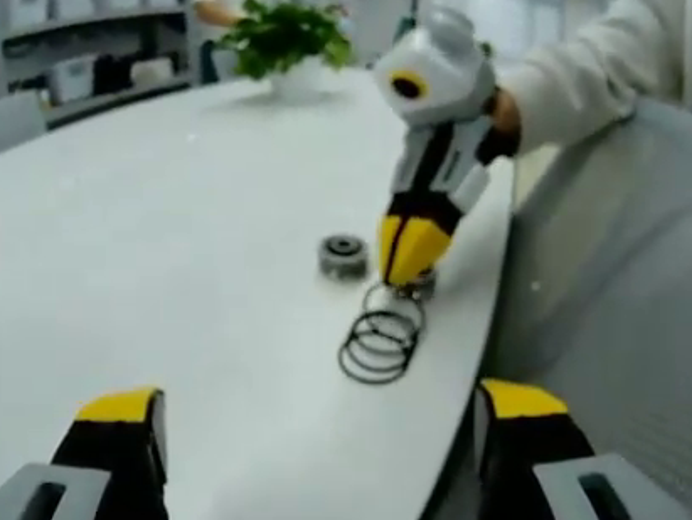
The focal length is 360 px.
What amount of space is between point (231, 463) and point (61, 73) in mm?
2429

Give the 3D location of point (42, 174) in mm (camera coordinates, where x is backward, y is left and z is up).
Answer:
(-467, 553, 144)

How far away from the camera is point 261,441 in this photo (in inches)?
6.61

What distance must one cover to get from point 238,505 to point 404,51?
10.98 inches

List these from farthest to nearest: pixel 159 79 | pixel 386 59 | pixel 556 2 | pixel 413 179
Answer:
1. pixel 556 2
2. pixel 159 79
3. pixel 413 179
4. pixel 386 59

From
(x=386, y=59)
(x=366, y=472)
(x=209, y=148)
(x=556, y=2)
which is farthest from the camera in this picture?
(x=556, y=2)

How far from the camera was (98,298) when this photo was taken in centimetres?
23.9

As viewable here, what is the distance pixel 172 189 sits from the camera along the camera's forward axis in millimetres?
414

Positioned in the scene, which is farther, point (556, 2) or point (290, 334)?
point (556, 2)

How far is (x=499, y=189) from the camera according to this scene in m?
0.450

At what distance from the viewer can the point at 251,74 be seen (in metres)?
0.839

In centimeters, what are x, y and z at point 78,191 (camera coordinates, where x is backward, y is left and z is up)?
(-40.6, 38.7, 9.2)

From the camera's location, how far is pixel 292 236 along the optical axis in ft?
1.090

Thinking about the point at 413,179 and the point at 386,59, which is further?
the point at 413,179

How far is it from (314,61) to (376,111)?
0.234 metres

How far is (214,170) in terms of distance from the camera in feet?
1.535

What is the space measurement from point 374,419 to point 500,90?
9.87 inches

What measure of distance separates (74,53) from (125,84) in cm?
60.6

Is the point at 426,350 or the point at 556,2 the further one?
the point at 556,2

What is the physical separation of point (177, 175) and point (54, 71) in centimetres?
208.7

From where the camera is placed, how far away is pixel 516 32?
3801 millimetres

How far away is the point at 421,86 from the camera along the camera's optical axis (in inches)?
8.58

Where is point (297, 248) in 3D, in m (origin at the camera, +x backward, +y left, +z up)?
(-0.316, 0.043, 0.010)
